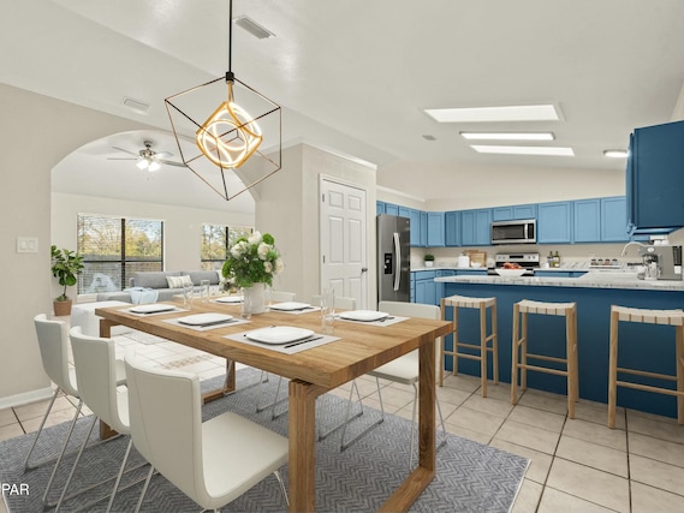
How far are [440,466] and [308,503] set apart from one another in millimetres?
1034

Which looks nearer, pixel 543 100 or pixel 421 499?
pixel 421 499

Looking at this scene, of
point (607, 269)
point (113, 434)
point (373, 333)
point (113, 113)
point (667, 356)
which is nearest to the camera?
point (373, 333)

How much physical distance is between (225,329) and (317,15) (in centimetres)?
175

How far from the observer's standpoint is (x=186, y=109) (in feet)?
11.5

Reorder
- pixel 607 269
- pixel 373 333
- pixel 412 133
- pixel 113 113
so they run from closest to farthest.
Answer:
pixel 373 333
pixel 113 113
pixel 412 133
pixel 607 269

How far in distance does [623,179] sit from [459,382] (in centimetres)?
458

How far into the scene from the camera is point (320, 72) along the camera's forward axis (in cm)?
268

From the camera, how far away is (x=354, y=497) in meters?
1.68

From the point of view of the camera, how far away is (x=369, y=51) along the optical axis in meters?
2.31

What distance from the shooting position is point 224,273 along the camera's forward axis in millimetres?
2050

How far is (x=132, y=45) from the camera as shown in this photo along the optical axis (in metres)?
2.55

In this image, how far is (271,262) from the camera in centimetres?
206

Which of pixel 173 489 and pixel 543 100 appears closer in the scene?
pixel 173 489

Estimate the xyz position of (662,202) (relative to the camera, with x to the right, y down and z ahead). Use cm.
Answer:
(216, -37, 256)

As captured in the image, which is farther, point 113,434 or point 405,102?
point 405,102

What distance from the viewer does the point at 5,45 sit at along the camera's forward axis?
2372 millimetres

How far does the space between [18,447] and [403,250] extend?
5.04 m

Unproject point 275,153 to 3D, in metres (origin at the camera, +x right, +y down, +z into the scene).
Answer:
(-0.84, -1.31, 4.59)

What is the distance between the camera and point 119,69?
9.12 feet

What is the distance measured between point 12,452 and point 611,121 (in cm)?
482

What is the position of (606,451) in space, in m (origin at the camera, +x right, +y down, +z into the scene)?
(1.46, 1.08, 2.09)

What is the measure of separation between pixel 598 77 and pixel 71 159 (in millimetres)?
7016
